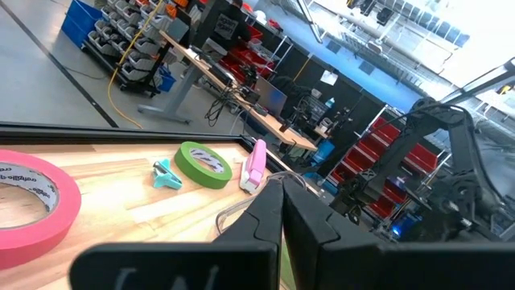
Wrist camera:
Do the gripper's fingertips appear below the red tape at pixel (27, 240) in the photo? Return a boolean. False.
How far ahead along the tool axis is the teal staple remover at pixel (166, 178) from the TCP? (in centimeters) About 27.0 centimeters along the axis.
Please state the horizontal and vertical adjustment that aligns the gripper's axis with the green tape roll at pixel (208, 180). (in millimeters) It's 108 millimeters left and 170 millimeters down in the gripper's frame.
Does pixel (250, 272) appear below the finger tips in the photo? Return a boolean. True.
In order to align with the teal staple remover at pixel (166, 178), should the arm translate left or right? I'm going with left.
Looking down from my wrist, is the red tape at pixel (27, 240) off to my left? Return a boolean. True
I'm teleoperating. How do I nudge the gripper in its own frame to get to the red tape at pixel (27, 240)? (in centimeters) Measured from the fingertips in the gripper frame, the red tape at pixel (27, 240) lies 19.8 centimeters left, 8.6 centimeters down and 7.3 centimeters forward.
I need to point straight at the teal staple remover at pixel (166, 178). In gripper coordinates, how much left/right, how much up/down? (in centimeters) It's 15.6 centimeters left and 12.9 centimeters down.
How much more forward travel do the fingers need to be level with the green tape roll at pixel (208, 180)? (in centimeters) The green tape roll at pixel (208, 180): 34.0 centimeters.
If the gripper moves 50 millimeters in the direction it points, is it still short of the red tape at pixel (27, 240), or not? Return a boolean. True
